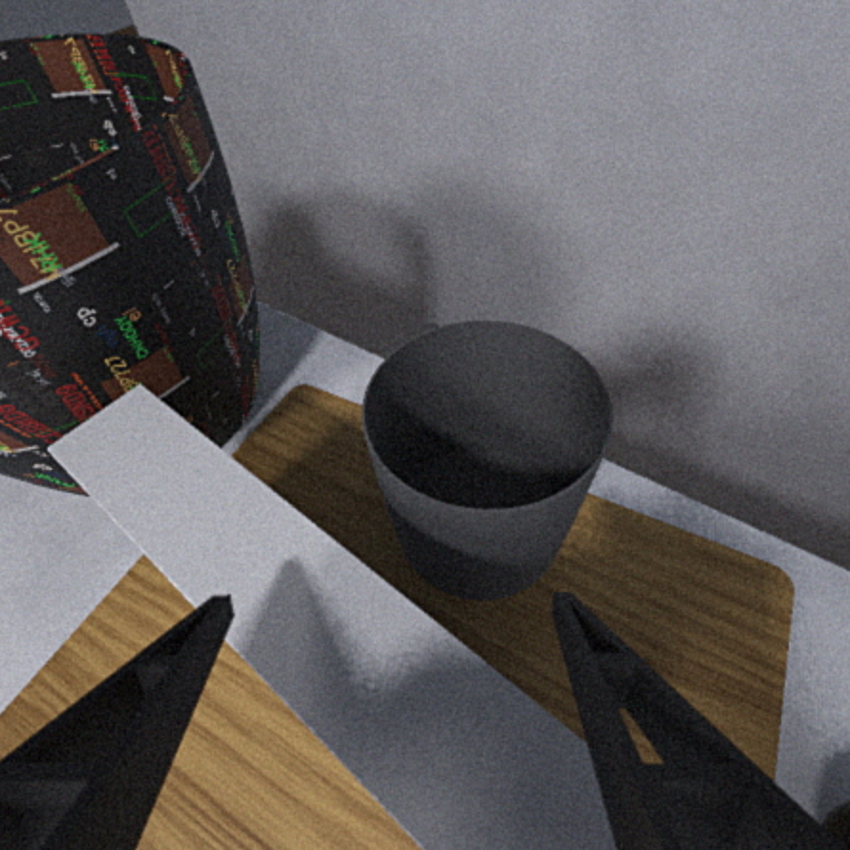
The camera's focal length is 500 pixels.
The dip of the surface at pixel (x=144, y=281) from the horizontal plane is 88 deg.
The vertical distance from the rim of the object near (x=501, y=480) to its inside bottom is 3.7 inches.
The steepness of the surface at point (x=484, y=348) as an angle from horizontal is 89 deg.
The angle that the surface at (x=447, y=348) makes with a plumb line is 1 deg.
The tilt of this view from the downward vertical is 38 deg.
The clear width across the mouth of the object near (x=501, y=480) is 3.8 inches.
